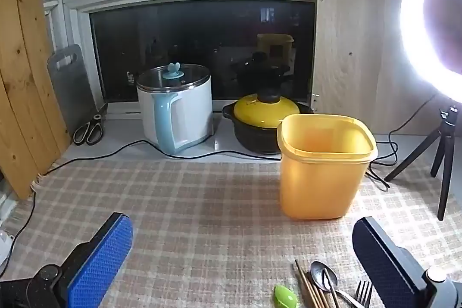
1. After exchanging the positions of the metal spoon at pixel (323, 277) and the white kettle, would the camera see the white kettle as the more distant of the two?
No.
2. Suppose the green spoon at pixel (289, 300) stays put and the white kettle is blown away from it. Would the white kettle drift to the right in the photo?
No.
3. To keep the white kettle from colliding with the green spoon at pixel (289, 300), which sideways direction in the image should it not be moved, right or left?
Right.
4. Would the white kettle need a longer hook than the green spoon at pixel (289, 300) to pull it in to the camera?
Yes.
